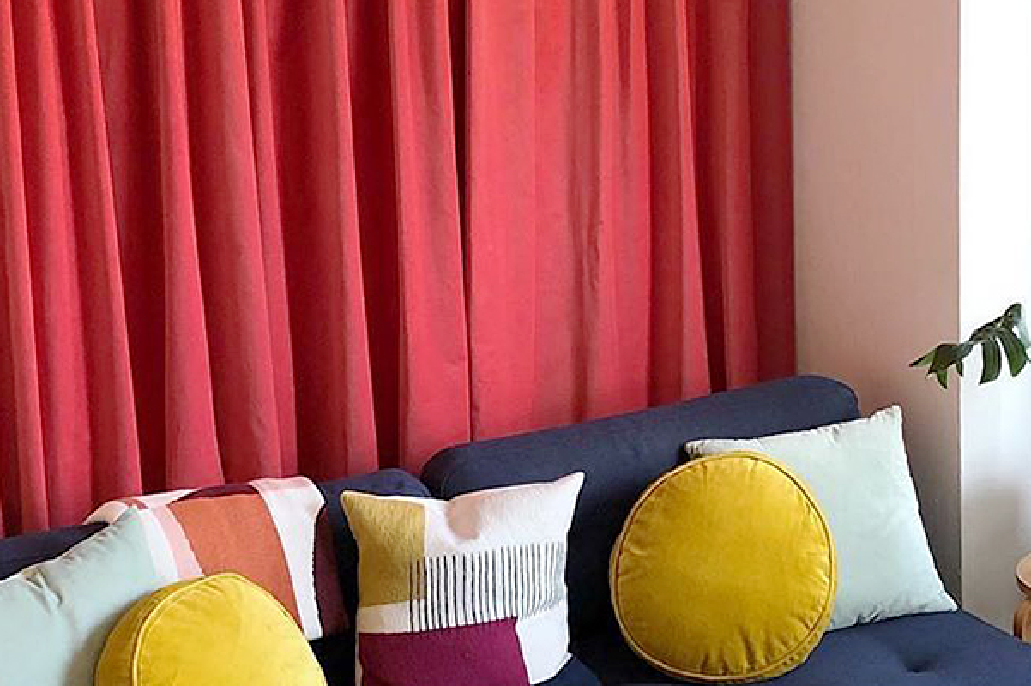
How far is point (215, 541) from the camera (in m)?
2.883
